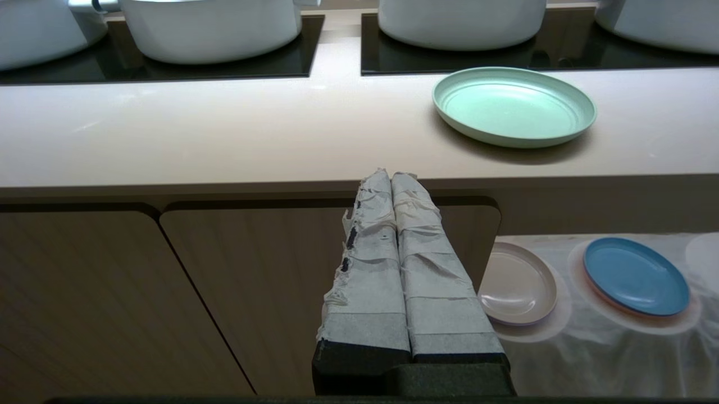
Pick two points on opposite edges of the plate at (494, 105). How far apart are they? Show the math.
Real size ≈ 19.1 cm
Edge pixels: (432, 100), (596, 115)
Apparent size = sqrt((596 - 432)^2 + (115 - 100)^2) = 165 px
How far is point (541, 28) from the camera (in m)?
0.721
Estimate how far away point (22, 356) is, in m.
0.635
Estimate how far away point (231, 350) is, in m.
0.620
